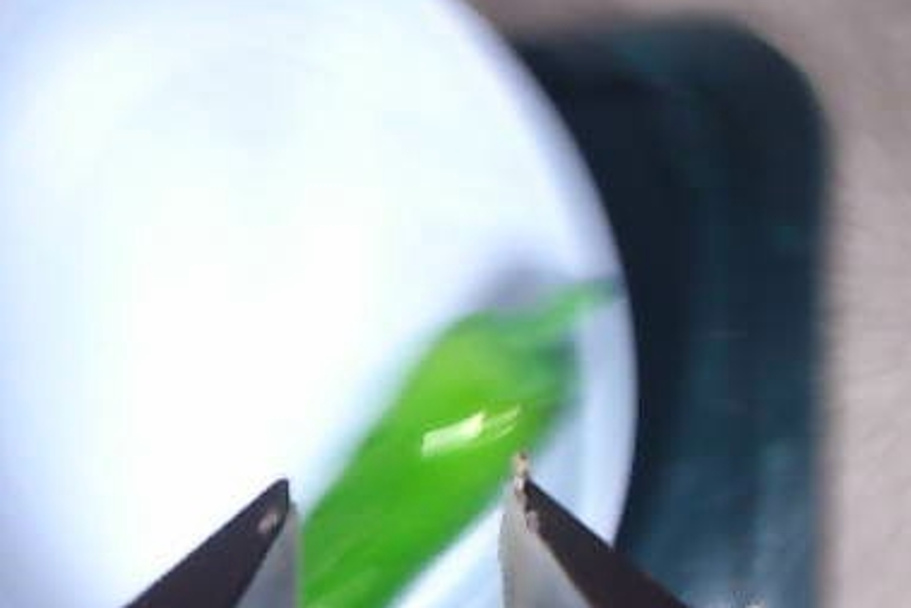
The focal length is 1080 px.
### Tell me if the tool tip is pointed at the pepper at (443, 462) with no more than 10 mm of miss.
no

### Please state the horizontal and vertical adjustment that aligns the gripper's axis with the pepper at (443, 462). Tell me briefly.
Shift 7 mm right and 30 mm down.

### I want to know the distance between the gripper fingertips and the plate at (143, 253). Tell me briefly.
Something like 166 mm.

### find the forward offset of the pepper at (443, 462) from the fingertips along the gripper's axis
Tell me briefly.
Something like 75 mm.

